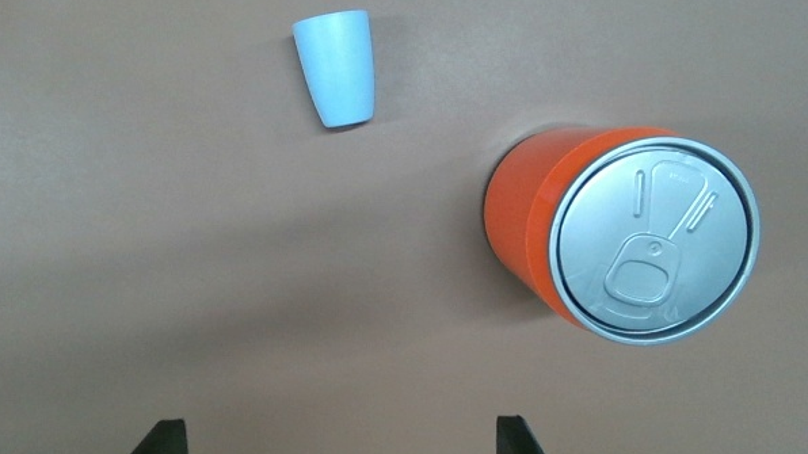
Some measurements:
Q1. Does nudging the grey pull-tab lid at [655, 239] on its right side, as the camera sees it, move it farther or closer, relative to the cup at [334, 42]?
A1. closer

Q2. Gripper shoves the grey pull-tab lid at [655, 239] sideways, camera view: which way does it go, right or left?
A2. right

Q3. If fog creeps into the image from the top edge, which of the cup at [334, 42] or the grey pull-tab lid at [655, 239] is swallowed first?
A3. the cup

Q4. If detections are sorted by top-left-origin y in descending order, which comes first, the cup at [334, 42] or the grey pull-tab lid at [655, 239]?
A4. the grey pull-tab lid

